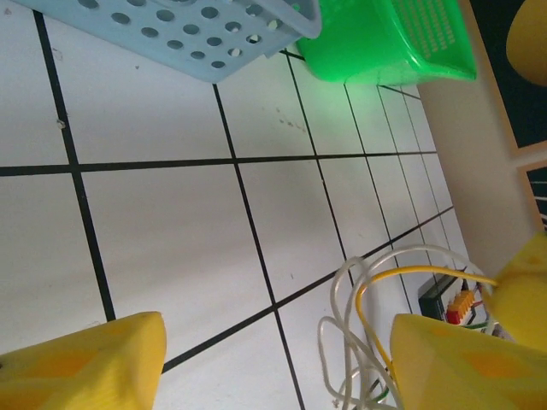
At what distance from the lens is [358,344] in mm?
279

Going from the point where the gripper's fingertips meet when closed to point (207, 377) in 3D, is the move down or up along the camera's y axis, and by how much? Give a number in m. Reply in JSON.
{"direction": "down", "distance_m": 0.054}

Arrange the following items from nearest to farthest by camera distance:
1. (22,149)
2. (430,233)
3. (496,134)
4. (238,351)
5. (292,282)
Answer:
(22,149) → (238,351) → (292,282) → (430,233) → (496,134)

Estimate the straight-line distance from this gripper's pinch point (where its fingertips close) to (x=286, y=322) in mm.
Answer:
139

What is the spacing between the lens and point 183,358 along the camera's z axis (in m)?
0.17

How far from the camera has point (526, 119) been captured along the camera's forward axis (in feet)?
1.86

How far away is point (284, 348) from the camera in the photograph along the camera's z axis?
0.718 feet

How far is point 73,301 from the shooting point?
13.9 cm

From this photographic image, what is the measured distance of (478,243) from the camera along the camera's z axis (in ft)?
2.07

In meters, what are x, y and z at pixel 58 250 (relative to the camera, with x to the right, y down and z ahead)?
(-0.089, 0.018, 0.139)

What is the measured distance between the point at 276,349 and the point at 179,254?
3.53 inches

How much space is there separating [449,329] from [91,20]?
0.634 ft

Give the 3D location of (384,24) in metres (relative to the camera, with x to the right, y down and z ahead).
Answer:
(0.081, -0.131, 0.241)

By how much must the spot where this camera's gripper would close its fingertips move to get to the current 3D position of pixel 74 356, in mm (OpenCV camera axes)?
(-43, -2, -23)

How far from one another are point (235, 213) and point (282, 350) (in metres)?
0.09

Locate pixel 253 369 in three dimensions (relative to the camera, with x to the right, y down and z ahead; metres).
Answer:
(-0.011, 0.095, 0.197)

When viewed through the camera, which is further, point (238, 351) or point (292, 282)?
point (292, 282)

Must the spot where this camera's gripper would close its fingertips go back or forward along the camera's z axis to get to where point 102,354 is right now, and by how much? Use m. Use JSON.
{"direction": "back", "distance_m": 0.026}

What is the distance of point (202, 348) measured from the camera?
0.578 feet

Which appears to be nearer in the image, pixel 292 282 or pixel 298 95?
pixel 292 282

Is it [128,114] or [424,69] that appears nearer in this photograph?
[128,114]

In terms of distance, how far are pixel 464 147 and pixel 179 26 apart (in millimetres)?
614

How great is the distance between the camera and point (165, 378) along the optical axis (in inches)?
6.23

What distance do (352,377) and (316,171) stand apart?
0.17 metres

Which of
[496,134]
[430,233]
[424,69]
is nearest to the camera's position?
[424,69]

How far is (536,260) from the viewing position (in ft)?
0.37

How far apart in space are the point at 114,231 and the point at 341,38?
238mm
